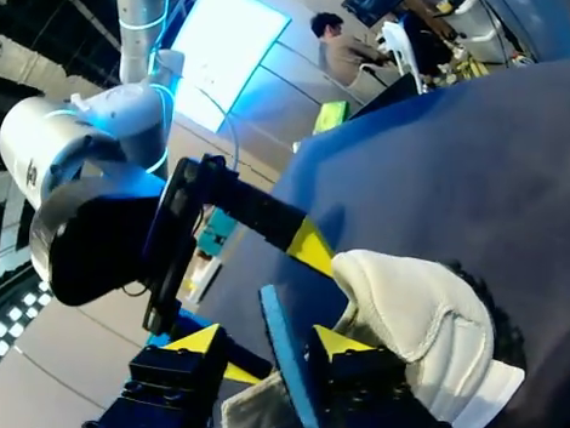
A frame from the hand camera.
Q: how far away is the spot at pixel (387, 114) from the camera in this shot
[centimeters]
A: 41.9 cm.
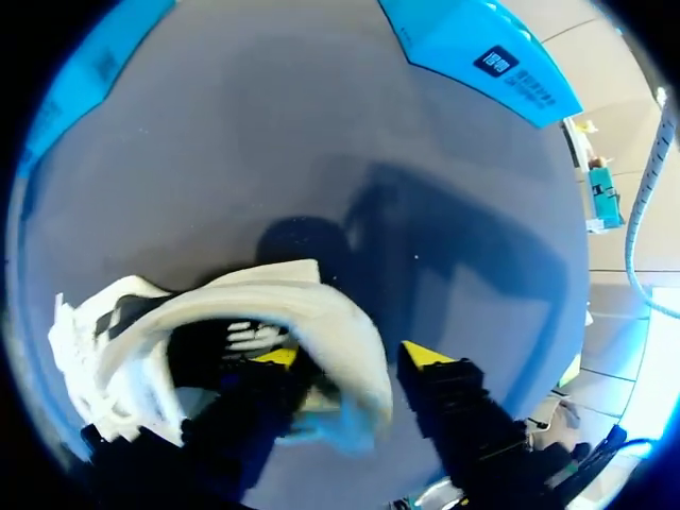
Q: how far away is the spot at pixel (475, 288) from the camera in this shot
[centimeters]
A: 21.5 cm.
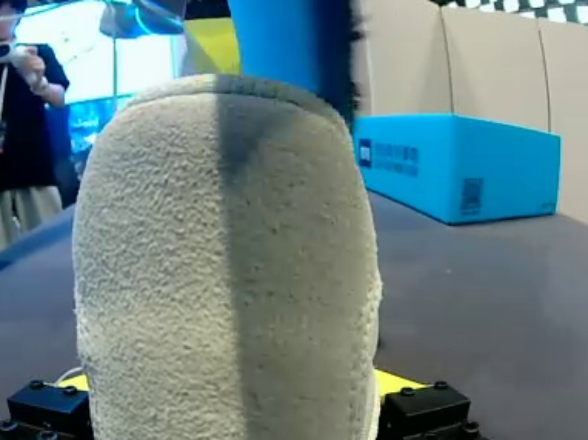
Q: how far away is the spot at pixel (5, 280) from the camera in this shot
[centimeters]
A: 24.6 cm.
